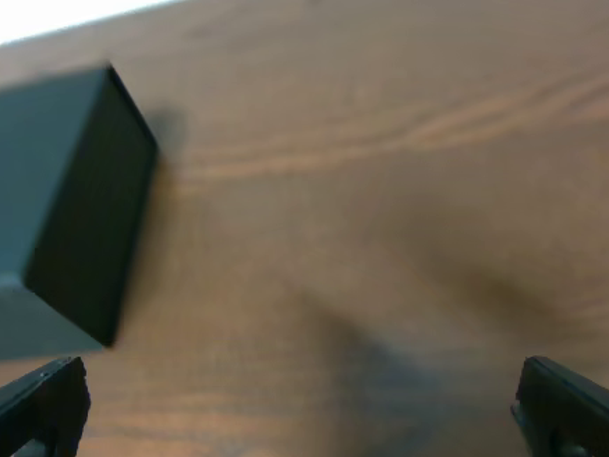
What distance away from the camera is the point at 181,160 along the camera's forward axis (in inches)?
14.30

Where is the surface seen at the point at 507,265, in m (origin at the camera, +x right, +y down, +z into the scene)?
(0.112, 0.020, 0.250)

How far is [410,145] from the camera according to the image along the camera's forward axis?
0.322 m

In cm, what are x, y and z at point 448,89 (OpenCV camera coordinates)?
(11.1, -10.7, 35.1)

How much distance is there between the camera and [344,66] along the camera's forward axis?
399 millimetres

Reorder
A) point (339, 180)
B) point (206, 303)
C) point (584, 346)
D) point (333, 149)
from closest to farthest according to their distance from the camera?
point (584, 346), point (206, 303), point (339, 180), point (333, 149)

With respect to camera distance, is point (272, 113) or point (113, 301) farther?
point (272, 113)

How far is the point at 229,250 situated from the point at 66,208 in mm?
99

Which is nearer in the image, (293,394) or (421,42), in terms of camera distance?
(293,394)

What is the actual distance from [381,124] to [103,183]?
20.0cm

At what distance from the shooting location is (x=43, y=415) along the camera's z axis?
0.080m

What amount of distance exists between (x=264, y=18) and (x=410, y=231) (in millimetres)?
324

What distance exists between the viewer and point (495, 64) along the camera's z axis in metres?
0.359

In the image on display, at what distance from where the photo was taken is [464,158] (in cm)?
30.5

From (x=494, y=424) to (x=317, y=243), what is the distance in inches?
5.43

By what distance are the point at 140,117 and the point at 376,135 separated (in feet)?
0.605

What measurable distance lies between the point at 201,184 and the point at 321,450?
0.208 metres

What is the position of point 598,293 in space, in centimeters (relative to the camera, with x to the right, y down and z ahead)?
(15.0, 3.3, 23.0)

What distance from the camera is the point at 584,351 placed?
214 millimetres

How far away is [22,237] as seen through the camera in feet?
0.731

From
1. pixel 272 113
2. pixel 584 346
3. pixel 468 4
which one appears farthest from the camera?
pixel 468 4

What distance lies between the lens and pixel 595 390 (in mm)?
76

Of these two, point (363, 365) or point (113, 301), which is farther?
point (113, 301)
